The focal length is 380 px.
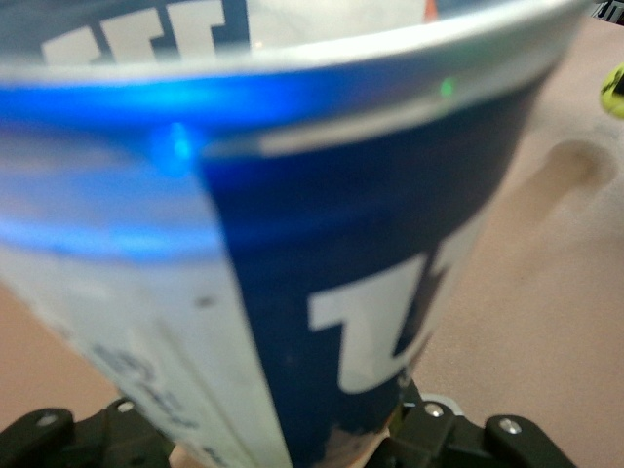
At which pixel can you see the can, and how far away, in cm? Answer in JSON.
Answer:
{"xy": [322, 245], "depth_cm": 6.2}

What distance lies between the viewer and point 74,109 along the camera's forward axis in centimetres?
6.2

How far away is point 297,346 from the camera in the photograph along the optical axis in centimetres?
6.3

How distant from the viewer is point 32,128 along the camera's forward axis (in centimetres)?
6.2

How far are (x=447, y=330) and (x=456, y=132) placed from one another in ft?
0.575

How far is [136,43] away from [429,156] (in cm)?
13.4

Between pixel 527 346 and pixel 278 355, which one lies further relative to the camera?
pixel 527 346

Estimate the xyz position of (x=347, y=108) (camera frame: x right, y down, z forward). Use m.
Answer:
(0.006, -0.023, 0.067)

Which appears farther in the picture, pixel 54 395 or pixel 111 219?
pixel 54 395

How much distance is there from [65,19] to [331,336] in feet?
0.455

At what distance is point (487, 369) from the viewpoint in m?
0.234

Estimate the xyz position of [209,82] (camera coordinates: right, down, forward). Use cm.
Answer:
(-1.8, -2.6, 6.4)

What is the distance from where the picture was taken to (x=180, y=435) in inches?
2.85

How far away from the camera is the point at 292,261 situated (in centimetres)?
6.2

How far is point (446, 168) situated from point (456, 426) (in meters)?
0.073

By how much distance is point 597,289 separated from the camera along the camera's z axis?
0.949 ft

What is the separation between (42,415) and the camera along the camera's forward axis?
101mm

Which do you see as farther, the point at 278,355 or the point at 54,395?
the point at 54,395
